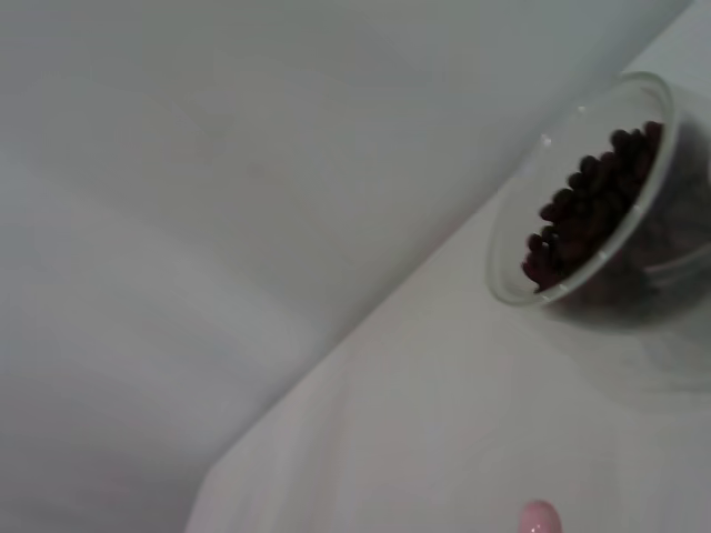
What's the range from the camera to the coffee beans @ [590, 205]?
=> ~24.9 cm
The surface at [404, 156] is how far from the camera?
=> ~50.6 cm
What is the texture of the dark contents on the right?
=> They look bumpy, made up of many small rounded pieces.
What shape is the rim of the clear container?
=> Round
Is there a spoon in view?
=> No, there isn't one.
